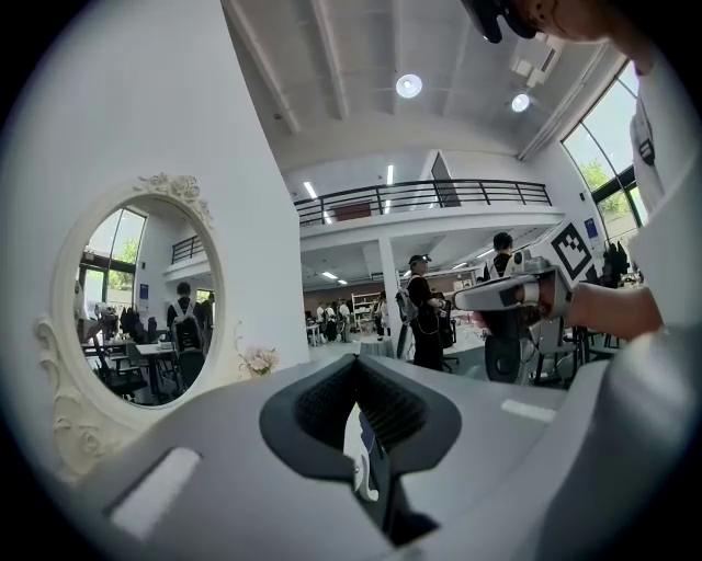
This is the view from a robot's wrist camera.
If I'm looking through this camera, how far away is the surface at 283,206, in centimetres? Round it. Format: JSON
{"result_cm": 110}

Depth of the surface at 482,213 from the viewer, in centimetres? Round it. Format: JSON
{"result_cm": 298}

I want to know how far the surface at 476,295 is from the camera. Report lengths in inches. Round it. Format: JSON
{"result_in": 7}

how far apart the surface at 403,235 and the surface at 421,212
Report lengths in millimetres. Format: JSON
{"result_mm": 654}

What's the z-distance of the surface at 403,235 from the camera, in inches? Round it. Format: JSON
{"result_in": 122}

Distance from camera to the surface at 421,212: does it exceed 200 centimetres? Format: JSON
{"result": true}

